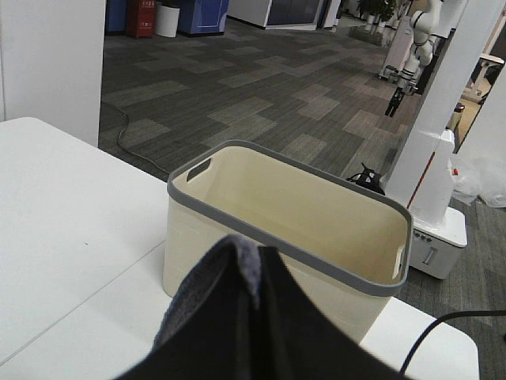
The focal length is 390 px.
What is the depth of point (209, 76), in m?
4.30
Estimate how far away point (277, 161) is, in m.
0.74
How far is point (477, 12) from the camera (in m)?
1.68
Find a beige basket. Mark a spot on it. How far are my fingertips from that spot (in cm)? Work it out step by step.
Where the fingertips would meet: at (251, 275), depth ≈ 12.1 cm
Beige basket: at (341, 237), depth ≈ 72.2 cm
Forward = object depth - fingertip depth = 72.2 - 12.1 = 60.1 cm
Right of the fingertips ≈ 16.8 cm
Down from the fingertips ≈ 8.7 cm
Distance = √(forward² + right² + down²) = √(60.1² + 16.8² + 8.7²) = 63.0 cm
